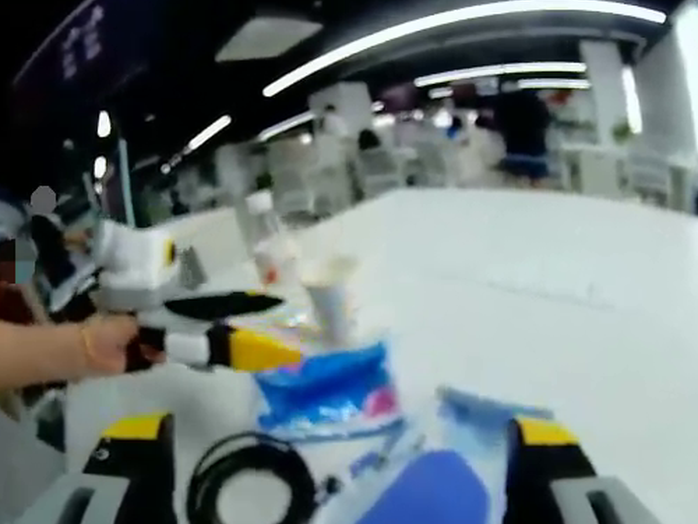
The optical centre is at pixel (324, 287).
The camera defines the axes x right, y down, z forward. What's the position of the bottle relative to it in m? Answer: -0.074, -0.048, 0.352
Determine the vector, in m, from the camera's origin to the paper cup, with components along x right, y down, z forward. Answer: -0.006, 0.008, 0.307
